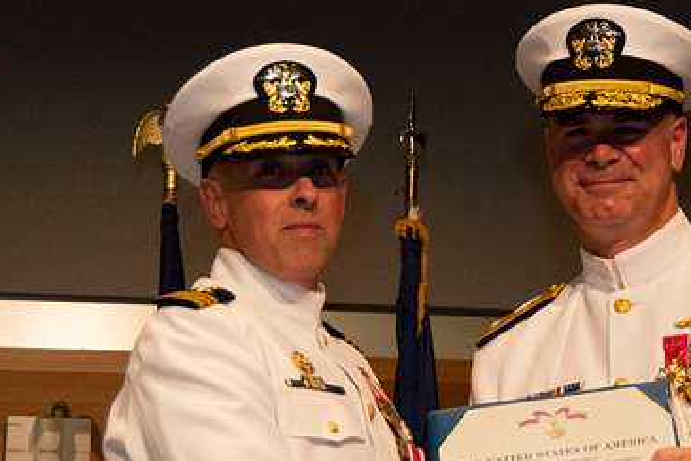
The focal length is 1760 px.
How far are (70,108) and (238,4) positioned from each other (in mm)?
540

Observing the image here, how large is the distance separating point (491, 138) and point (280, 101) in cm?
173

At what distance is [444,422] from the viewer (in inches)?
116

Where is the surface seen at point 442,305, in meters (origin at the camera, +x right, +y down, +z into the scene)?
(0.26, 0.20, 4.77)

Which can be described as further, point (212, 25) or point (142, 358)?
point (212, 25)

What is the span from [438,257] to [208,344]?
192 centimetres

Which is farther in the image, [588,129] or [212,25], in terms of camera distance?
[212,25]

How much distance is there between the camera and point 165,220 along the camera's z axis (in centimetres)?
405

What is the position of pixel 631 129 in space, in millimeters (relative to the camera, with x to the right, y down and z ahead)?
(527, -187, 3230)

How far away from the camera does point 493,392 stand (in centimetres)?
337

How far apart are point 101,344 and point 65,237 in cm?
30

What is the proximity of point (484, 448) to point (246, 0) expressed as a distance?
222cm

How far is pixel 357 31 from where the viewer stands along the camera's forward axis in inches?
192

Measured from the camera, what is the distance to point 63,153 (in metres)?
4.70

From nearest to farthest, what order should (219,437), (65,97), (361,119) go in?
1. (219,437)
2. (361,119)
3. (65,97)

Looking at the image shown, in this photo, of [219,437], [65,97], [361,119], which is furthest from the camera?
[65,97]

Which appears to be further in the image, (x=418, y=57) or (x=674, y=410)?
(x=418, y=57)

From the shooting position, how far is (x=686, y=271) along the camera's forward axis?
10.5 feet

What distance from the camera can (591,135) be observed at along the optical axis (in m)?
3.25

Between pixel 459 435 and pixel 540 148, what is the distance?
6.70 ft

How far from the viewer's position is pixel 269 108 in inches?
127

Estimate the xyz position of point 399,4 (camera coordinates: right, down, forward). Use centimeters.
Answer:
(15, -63, 493)

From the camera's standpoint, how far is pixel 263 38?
15.8ft
